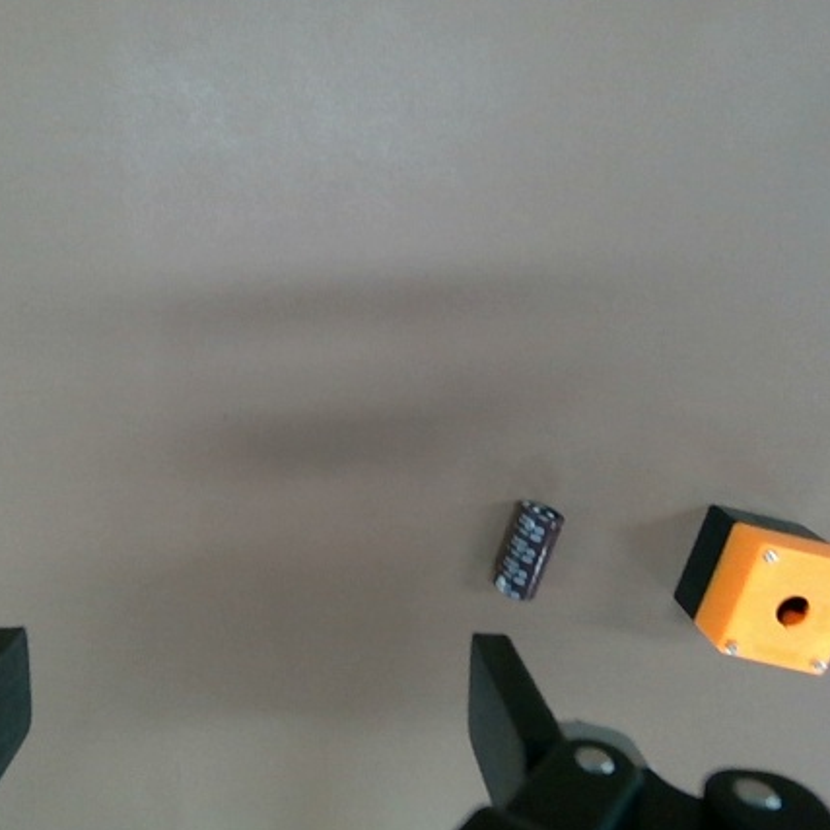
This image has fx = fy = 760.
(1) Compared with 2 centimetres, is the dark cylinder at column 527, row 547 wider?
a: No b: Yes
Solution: b
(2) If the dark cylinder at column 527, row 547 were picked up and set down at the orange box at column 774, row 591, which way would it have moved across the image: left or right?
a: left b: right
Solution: b
